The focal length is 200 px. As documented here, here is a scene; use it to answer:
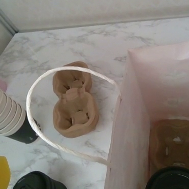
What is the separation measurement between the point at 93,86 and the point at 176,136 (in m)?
0.275

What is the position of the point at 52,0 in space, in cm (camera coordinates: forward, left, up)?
(75.5, 15.8, 35.4)

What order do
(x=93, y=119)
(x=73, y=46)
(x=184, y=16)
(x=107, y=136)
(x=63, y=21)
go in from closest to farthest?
(x=93, y=119), (x=107, y=136), (x=184, y=16), (x=73, y=46), (x=63, y=21)

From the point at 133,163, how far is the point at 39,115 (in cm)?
40.5

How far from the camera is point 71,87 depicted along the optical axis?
0.586 meters

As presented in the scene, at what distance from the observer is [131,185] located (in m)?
0.262

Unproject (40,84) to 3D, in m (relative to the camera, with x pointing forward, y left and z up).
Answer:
(0.693, 0.185, 0.036)

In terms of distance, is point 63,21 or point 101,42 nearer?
point 101,42

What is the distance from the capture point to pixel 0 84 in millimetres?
730

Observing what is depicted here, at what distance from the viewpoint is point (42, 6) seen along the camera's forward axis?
0.799 m

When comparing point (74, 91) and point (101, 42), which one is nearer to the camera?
point (74, 91)

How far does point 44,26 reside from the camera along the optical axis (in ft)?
2.970

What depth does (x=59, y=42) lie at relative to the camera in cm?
78.1

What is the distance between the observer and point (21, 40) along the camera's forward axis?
899 millimetres

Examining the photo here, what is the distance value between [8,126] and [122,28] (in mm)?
475

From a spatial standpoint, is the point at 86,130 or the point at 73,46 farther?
the point at 73,46

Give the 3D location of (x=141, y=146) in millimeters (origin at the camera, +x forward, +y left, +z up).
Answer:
(327, -78, -86)

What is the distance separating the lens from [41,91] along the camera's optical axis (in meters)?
0.670

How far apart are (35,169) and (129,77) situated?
0.391 metres

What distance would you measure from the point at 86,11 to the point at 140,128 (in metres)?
0.575

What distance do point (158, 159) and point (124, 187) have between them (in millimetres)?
182

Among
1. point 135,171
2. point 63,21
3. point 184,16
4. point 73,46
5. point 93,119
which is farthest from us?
point 63,21

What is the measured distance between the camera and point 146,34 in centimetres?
62.7
